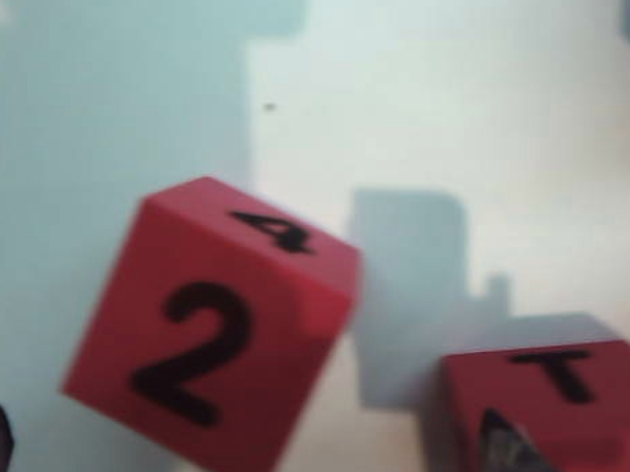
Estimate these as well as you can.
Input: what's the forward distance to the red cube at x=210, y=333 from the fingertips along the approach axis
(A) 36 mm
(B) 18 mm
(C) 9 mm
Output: (A) 36 mm
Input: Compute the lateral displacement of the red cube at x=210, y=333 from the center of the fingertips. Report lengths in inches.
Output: left 0.4 in
